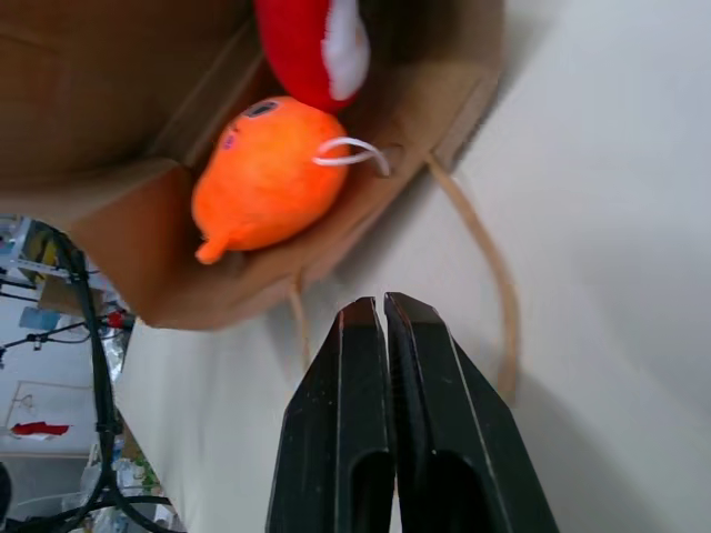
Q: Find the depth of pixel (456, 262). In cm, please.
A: Approx. 15.0cm.
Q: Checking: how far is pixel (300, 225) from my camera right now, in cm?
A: Approx. 17.8cm.
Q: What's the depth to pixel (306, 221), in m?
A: Approx. 0.176m.
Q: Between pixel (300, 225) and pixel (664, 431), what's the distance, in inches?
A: Approx. 5.2in.
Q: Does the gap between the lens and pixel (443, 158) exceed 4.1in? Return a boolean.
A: True
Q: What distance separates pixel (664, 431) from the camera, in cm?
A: Approx. 9.2cm.
